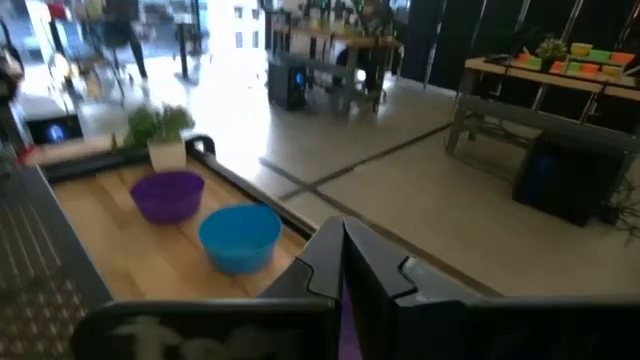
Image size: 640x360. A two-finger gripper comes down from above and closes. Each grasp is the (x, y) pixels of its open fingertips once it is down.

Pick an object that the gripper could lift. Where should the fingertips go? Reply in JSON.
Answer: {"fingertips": [[192, 231], [230, 244]]}

